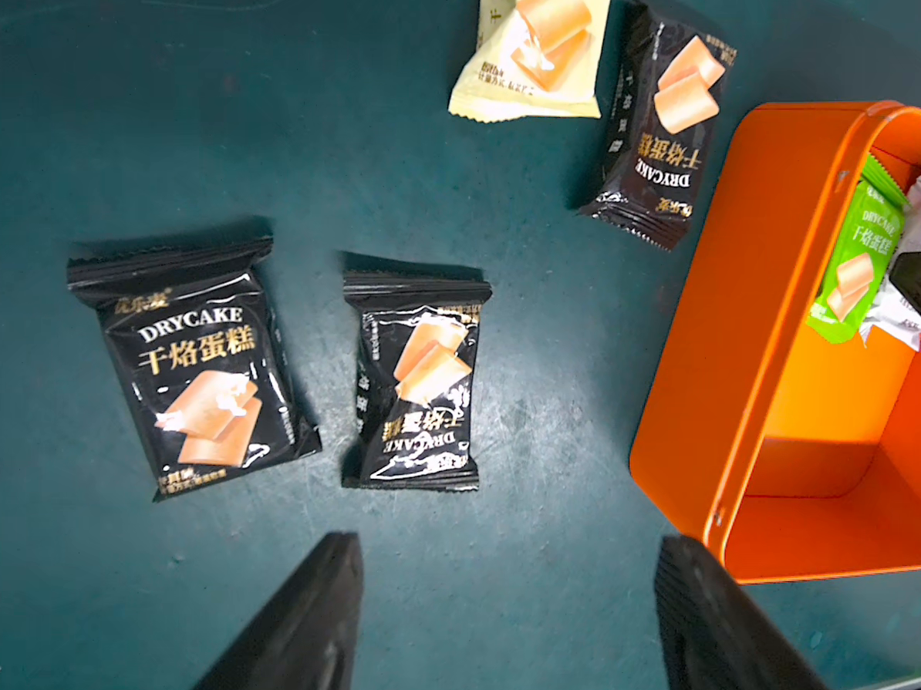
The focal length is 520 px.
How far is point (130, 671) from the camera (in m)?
0.188
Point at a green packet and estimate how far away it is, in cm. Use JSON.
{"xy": [877, 206], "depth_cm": 24.6}
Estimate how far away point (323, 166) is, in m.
0.169
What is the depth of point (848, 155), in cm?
18.1
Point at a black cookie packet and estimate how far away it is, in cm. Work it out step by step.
Pixel: (420, 312)
Endpoints: (410, 488), (418, 276)
Size in the image = sqrt((418 - 410)^2 + (488 - 276)^2) = 212 px
Physical size ≈ 7.6 cm
Distance from the camera = focal length * physical size / size in the image = 520 * 7.6 / 212 = 18.6 cm
